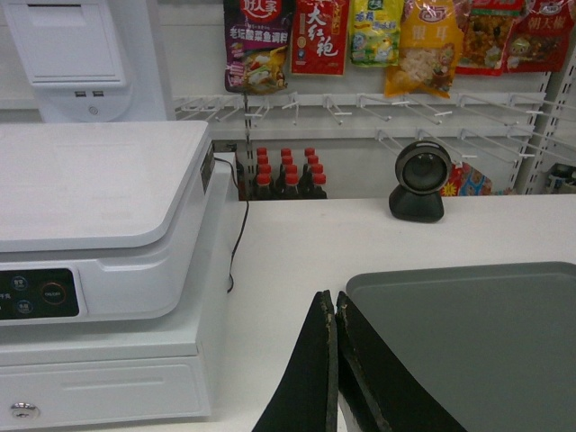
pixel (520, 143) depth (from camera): 116.0 centimetres
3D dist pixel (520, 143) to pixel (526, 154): 4.7 centimetres
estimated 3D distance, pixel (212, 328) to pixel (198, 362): 5.7 centimetres
